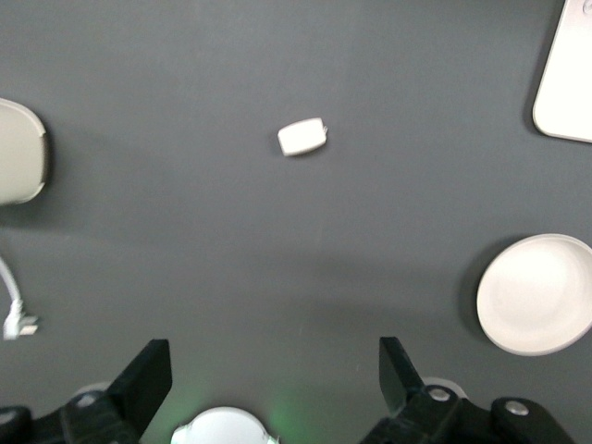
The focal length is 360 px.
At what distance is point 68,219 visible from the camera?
0.538 m

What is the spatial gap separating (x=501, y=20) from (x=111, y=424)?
601mm

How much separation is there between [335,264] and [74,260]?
406 mm

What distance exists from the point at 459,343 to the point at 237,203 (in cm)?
43.3

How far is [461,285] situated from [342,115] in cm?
32.7

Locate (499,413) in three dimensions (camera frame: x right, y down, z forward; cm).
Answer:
(5.5, 5.1, 9.6)

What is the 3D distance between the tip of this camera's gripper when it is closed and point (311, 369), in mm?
478

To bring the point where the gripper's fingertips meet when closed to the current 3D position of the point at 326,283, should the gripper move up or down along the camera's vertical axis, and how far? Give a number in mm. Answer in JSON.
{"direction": "down", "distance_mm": 29}

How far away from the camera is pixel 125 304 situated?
22.56 inches

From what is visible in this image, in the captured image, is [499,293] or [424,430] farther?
[499,293]

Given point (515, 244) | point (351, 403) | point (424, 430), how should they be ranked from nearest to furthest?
1. point (424, 430)
2. point (515, 244)
3. point (351, 403)

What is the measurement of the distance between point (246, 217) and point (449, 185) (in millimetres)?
307

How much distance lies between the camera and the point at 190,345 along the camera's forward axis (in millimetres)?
592

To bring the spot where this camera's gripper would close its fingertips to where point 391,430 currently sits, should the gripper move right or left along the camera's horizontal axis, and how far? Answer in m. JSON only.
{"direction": "right", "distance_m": 0.033}

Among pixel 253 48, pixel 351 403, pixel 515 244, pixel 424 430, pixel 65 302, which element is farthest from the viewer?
pixel 351 403

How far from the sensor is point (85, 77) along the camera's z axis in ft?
1.609

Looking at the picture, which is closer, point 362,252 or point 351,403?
point 362,252

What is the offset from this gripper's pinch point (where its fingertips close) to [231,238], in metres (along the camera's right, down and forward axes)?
(-0.092, -0.044, 0.384)

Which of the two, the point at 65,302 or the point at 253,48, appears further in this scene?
the point at 65,302

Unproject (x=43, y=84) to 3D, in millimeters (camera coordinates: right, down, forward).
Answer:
(-354, -196, 492)

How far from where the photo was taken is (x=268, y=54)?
1.596 feet

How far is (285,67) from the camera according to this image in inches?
19.33

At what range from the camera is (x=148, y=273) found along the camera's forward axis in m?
0.561

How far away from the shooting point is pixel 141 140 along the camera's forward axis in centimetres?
51.2

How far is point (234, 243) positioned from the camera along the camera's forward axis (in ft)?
1.807

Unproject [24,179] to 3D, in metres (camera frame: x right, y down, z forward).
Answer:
(-0.363, -0.061, 0.470)

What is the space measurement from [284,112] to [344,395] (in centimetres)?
47.8
